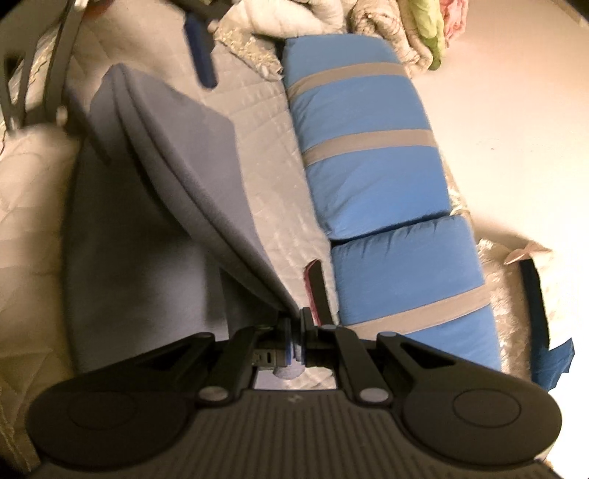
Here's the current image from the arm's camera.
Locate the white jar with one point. White jar not visible
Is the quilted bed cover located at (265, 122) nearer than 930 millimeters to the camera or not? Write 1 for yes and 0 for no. 1
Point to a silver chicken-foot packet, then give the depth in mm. No silver chicken-foot packet visible
